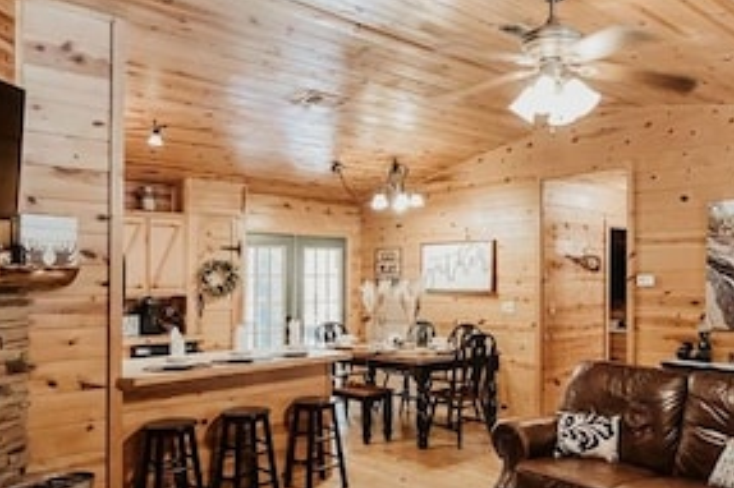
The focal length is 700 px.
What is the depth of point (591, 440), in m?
3.89
